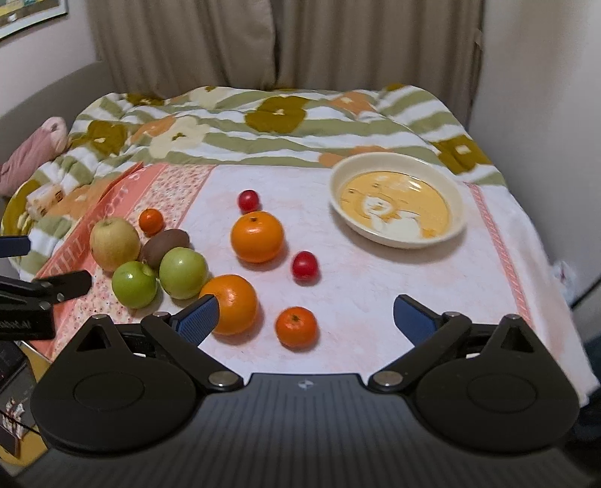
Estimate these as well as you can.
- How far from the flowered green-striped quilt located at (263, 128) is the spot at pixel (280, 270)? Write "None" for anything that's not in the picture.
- approximately 0.800 metres
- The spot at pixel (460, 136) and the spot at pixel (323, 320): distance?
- approximately 0.948 metres
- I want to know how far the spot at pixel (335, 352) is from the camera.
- approximately 0.246 metres
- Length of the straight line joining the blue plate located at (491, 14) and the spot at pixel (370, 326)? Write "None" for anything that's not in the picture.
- None
